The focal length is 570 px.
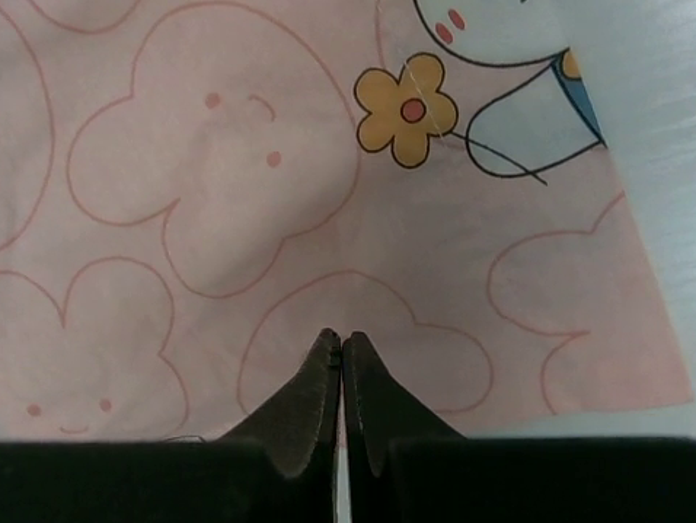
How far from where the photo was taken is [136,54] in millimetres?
140

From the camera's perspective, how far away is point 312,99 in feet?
0.456

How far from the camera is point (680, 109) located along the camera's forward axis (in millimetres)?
127

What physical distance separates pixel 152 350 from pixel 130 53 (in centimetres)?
7.9

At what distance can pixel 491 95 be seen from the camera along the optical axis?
0.439 feet

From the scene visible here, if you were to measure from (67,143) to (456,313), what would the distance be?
11.0 cm

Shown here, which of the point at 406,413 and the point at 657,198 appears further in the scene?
the point at 657,198

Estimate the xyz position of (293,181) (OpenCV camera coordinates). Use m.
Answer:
(-0.014, -0.020, 0.147)

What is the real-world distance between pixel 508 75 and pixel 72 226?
4.58 inches

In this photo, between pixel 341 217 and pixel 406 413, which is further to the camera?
pixel 341 217

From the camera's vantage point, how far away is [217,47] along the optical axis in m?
0.137

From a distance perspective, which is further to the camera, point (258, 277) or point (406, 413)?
point (258, 277)

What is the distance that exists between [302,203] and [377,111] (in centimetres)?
3.0

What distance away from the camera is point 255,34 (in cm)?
13.5

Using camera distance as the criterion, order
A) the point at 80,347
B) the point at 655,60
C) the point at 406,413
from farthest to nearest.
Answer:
1. the point at 80,347
2. the point at 655,60
3. the point at 406,413

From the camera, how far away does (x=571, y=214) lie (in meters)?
0.140

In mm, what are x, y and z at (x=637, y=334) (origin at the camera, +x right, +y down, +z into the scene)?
(74, 19, 149)

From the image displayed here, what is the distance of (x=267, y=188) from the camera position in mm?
148

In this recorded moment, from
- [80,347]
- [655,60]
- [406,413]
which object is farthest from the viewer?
[80,347]

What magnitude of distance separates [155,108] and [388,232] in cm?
6.6

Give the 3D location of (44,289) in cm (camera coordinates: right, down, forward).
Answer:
(-8.3, 0.7, 15.9)

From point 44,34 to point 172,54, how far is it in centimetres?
3.1

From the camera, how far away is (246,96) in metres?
0.140
